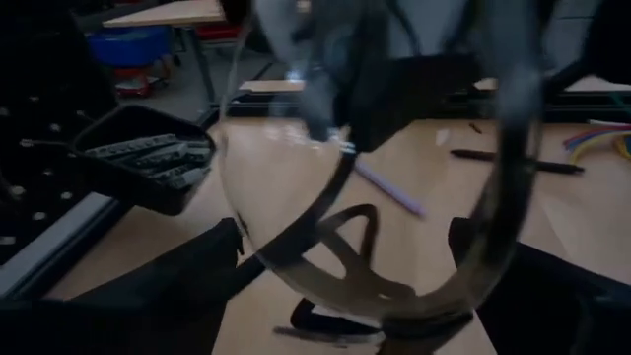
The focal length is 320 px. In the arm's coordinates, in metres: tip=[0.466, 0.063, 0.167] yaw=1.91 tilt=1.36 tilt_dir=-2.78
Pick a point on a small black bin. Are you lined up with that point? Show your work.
Small black bin: pixel (148, 162)
Where the gripper would land if lowered straight down: below the image
Gap right in the image ≈ -0.182 m
Gap up in the image ≈ 0.188 m
Image right, in the arm's axes = (cos(yaw), sin(yaw)) = (cos(1.91), sin(1.91)) = (-0.333, 0.943)
Image up, in the arm's axes = (-sin(yaw), cos(yaw)) = (-0.943, -0.333)
Move = gap right × image right + gap up × image up = -0.182 × (-0.333, 0.943) + 0.188 × (-0.943, -0.333) = (-0.117, -0.234) m
Goal = tip + move = (0.466, 0.063) + (-0.117, -0.234) = (0.349, -0.171) m
Length of the move = √((-0.117)² + (-0.234)²) = 0.262 m
Lined up (within 0.02 m)? 0.262 ≥ 0.02, so no
